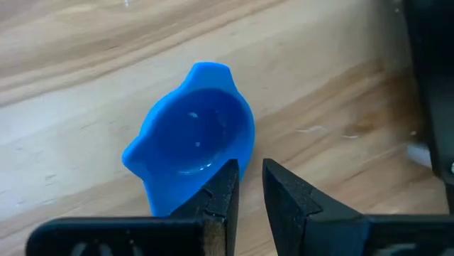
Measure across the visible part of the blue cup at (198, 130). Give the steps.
Actual size ≈ 5.9 cm
Edge pixels: (129, 168), (247, 105)
Apparent size = √((247 − 129)² + (168 − 105)²) = 134 px
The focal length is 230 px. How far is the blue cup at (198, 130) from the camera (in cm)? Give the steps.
Depth = focal length × actual size ÷ apparent size = 230 × 5.9 ÷ 134 = 10.1 cm
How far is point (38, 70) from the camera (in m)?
0.11
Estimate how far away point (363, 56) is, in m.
0.13
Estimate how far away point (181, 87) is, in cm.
9.9
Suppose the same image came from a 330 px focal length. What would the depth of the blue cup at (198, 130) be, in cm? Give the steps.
Depth = focal length × actual size ÷ apparent size = 330 × 5.9 ÷ 134 = 14.5 cm
